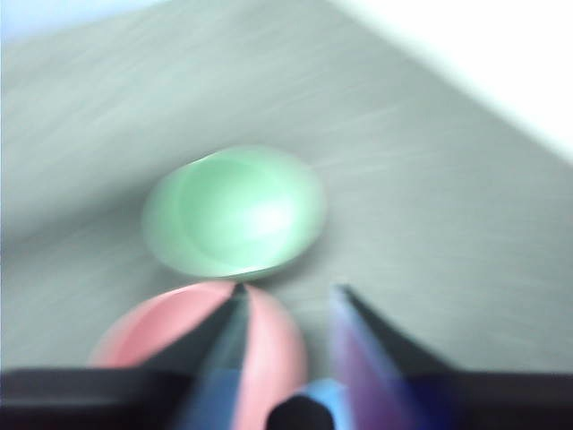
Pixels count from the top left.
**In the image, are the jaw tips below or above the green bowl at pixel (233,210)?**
The jaw tips appear below the green bowl at pixel (233,210) in the image.

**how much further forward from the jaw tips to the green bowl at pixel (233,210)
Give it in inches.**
12.2 inches ahead.

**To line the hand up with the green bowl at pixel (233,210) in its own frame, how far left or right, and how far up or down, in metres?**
Shift 0.067 metres to the left and 0.089 metres down.

